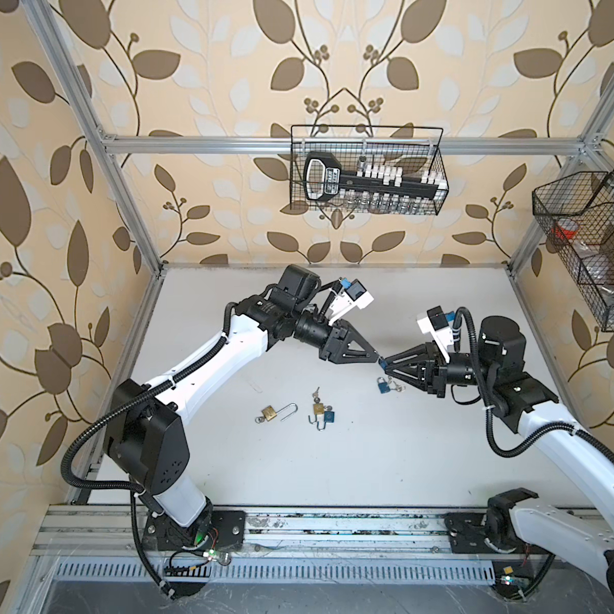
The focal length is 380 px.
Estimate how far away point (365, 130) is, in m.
0.93
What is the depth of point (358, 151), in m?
0.94
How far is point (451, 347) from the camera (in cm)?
66.0
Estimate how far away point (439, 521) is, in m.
0.77
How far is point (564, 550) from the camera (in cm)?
54.2
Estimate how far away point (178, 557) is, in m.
0.73
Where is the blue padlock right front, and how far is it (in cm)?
(382, 387), 95.3 cm
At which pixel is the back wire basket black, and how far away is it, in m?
(415, 149), 0.925 m
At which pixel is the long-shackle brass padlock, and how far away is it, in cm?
(268, 413), 91.0 cm
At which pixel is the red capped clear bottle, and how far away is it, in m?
(566, 228), 0.891 m
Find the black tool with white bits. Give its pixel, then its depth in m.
(325, 180), 0.863 m
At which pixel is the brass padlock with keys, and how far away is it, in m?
(318, 408), 0.915 m
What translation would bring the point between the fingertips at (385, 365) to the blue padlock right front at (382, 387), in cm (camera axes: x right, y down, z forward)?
4.4, 9.7, 25.7
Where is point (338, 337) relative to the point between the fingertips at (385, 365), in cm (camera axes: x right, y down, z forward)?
-8.9, -5.5, -4.6
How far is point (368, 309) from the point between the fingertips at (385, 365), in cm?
11.6
